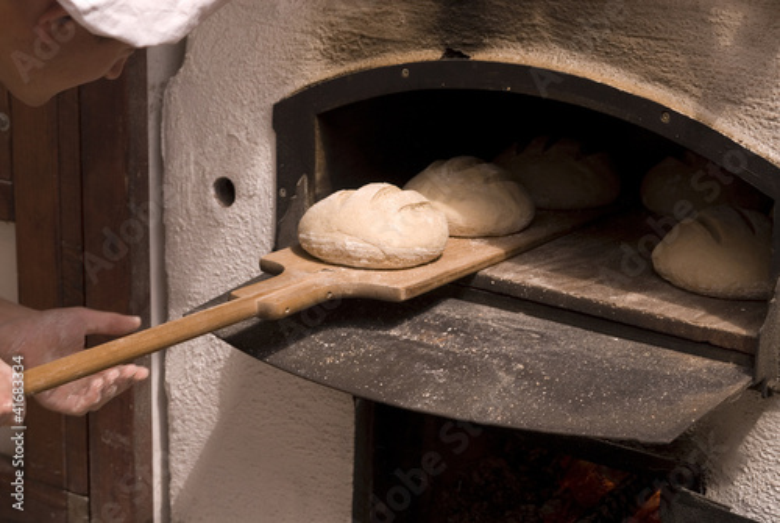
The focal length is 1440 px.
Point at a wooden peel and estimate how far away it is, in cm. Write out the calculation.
Position in the image: (306, 291)
Opposite edges: (25, 375), (601, 211)
Size in pixels = √((601 − 25)² + (375 − 211)²) = 599 px
Real size ≈ 87.7 cm
Depth = focal length × real size ÷ size in pixels = 1440 × 87.7 ÷ 599 = 210.8 cm
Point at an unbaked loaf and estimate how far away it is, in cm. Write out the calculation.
Position in the image: (375, 228)
Opposite edges: (298, 227), (448, 230)
Size in pixels = √((448 − 298)² + (230 − 227)²) = 150 px
Real size ≈ 23.0 cm
Depth = focal length × real size ÷ size in pixels = 1440 × 23.0 ÷ 150 = 220.8 cm
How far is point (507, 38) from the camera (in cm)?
226.9
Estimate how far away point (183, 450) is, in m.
2.77
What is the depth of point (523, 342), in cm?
212.0
